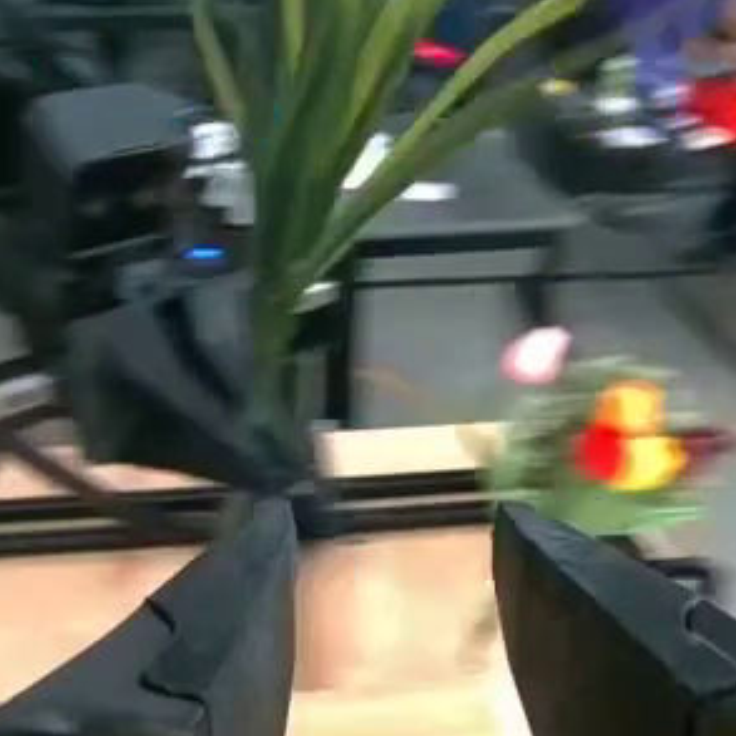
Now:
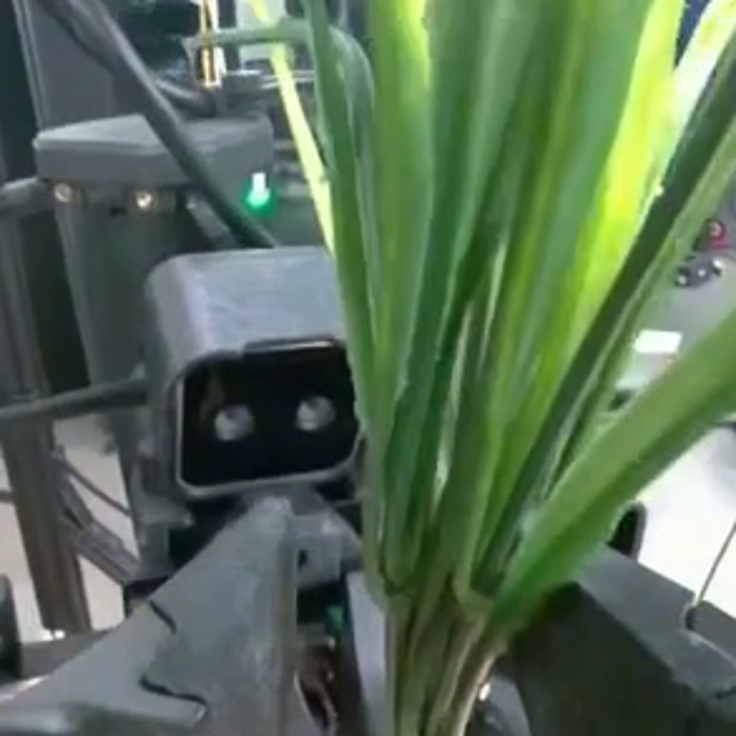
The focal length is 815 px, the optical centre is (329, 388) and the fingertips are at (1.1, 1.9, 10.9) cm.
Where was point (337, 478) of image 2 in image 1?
[163, 237]
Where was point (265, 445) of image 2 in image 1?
[116, 221]
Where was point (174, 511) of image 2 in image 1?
[63, 271]
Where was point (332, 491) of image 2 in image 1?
[160, 245]
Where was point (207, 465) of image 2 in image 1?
[84, 236]
